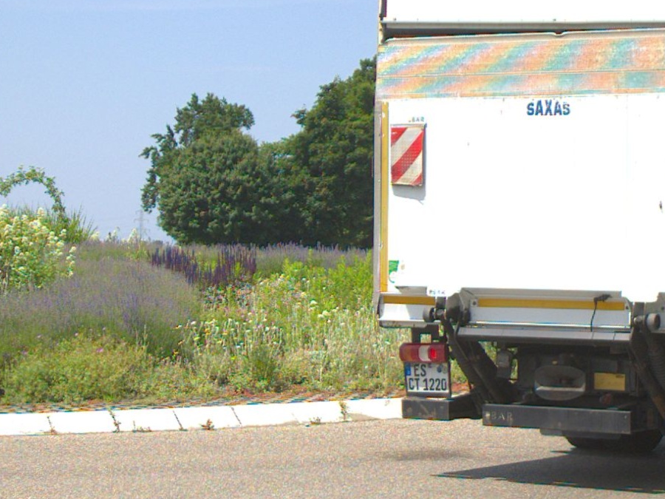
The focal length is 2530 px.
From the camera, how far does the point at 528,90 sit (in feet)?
51.3

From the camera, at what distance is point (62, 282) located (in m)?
25.1

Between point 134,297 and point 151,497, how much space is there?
7.29 metres

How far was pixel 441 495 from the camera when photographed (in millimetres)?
15680

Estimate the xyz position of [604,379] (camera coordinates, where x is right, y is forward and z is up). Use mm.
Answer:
(1681, 15704, -801)

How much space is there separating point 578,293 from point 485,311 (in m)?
0.72

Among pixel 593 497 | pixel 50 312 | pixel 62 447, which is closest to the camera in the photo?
pixel 593 497

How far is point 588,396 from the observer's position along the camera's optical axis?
51.3ft

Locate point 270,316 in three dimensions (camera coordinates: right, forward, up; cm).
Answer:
(-58, 2344, -61)

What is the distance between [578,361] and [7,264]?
9.55 metres

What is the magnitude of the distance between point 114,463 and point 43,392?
3.10 metres

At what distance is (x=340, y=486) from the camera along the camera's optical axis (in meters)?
16.1

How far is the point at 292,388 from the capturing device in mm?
21201

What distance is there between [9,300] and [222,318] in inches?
108

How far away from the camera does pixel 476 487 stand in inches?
633

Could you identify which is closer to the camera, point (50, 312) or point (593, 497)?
point (593, 497)

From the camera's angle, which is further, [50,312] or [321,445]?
[50,312]

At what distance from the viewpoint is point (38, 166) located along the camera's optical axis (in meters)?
28.5

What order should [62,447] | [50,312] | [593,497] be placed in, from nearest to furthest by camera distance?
[593,497], [62,447], [50,312]

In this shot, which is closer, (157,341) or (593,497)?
(593,497)

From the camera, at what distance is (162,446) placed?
59.9 ft

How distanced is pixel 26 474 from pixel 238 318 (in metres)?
6.88

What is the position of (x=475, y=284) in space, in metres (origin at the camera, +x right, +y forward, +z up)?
(0.89, 15.73, -0.22)
